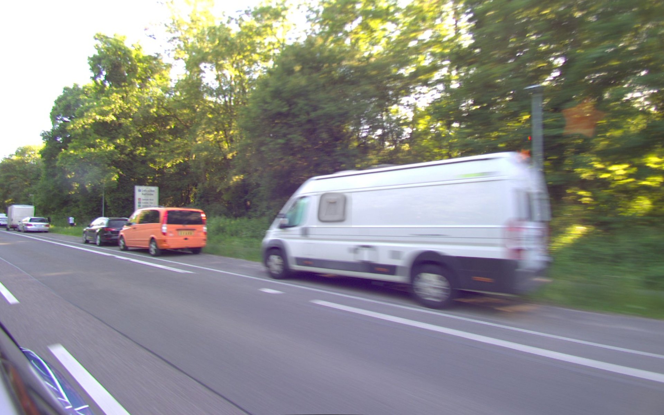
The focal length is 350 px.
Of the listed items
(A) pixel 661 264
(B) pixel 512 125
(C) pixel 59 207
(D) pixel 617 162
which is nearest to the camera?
(A) pixel 661 264

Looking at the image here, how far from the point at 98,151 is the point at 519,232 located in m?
37.7

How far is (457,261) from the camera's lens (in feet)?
17.9

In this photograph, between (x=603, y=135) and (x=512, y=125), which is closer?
(x=603, y=135)

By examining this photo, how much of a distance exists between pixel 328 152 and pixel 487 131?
7616 mm

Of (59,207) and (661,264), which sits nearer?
(661,264)

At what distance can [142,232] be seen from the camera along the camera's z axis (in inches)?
534

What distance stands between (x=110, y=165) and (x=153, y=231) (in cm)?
2829

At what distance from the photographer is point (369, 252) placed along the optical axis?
257 inches

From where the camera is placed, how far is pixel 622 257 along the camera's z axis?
9.30 metres

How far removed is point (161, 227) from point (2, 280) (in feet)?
16.8

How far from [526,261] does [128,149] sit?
38.7 m

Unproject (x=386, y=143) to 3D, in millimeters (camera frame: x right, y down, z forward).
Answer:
(2654, -2727, 15487)

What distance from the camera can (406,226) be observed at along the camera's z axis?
6061mm

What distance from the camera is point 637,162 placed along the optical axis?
1087cm

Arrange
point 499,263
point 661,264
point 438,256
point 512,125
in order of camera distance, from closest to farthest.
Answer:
point 499,263 → point 438,256 → point 661,264 → point 512,125

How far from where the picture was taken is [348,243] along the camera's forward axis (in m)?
6.91

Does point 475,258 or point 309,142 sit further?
point 309,142

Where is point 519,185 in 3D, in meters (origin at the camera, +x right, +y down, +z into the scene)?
(2.80, -0.29, 5.01)

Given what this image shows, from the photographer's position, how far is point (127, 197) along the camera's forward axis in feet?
118

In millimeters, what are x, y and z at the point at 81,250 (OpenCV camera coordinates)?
(-10851, 1919, 15238)

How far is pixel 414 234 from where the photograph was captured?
19.6 ft

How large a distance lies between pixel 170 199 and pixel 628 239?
38.0 meters
